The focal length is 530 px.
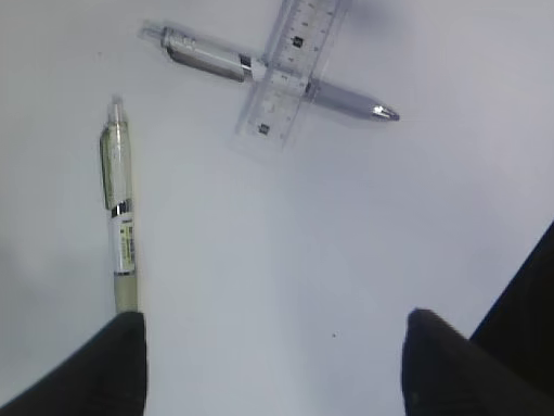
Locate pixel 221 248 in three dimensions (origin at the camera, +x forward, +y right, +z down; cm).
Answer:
(30.9, -3.2, 2.3)

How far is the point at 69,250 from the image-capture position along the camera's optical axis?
1.003 ft

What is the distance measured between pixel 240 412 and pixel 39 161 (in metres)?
0.19

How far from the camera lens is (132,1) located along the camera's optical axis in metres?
0.29

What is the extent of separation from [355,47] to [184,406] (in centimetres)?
23.1

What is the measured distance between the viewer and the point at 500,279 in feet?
1.05

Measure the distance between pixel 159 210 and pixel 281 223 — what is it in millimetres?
71

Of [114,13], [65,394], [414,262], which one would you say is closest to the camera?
[65,394]

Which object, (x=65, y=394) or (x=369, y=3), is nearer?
(x=65, y=394)

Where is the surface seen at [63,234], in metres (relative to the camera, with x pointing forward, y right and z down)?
(0.305, -0.123, 0.015)

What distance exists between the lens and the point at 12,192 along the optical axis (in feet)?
0.99

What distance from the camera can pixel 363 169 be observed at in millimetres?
309

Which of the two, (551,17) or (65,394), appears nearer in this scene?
(65,394)

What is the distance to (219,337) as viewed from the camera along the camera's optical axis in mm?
315

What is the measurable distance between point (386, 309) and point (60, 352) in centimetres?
19.4

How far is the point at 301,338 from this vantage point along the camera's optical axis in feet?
1.04

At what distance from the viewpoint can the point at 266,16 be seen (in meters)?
0.30

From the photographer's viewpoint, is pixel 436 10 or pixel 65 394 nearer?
pixel 65 394

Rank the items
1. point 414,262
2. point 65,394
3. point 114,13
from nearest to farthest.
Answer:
point 65,394 < point 114,13 < point 414,262

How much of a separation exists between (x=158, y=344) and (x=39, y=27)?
191 mm

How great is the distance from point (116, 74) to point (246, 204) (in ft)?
0.34

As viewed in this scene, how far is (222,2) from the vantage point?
29.6cm

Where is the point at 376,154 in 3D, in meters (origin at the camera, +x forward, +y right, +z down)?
(0.308, 0.057, -0.031)
